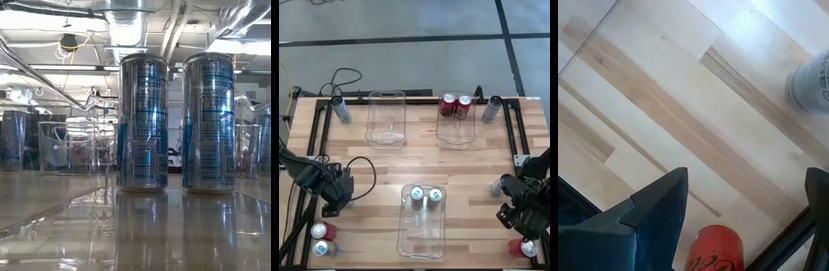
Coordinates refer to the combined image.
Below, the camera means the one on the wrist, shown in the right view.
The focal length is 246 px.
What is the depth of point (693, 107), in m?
0.29
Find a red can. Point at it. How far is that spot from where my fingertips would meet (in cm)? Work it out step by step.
Where the fingertips would meet: pixel (747, 177), depth ≈ 10.9 cm
Red can: pixel (713, 247), depth ≈ 25.9 cm
Ahead = object depth − fingertip depth = 25.9 − 10.9 = 15.0 cm
Right of the fingertips ≈ -2.2 cm
Down from the fingertips ≈ 10.0 cm
Straight-line distance = √(ahead² + right² + down²) = √(15.0² + (-2.2)² + 10.0²) = 18.2 cm
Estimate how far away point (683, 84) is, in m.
0.29
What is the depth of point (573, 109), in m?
0.30
